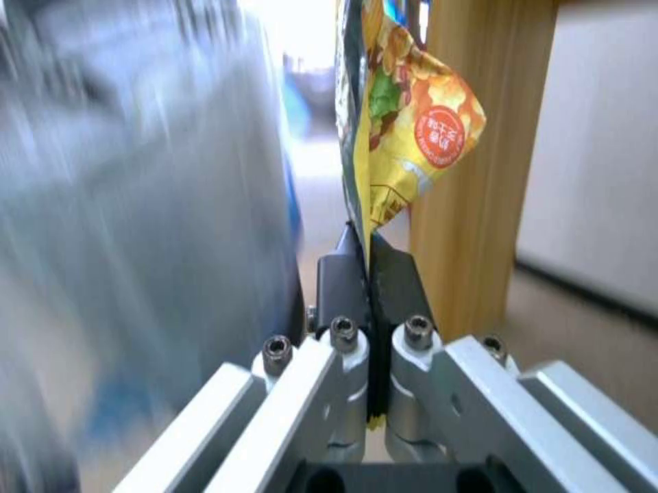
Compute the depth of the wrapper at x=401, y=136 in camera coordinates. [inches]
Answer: Maybe 5.5 inches.
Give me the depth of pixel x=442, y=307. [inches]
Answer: Depth: 27.4 inches.
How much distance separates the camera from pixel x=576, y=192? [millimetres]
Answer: Approximately 934 millimetres.
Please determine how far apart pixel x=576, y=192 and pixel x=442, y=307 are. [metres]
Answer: About 0.561 metres apart.
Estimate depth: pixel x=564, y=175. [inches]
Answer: 37.5 inches from the camera.
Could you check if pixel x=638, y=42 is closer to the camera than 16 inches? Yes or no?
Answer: No
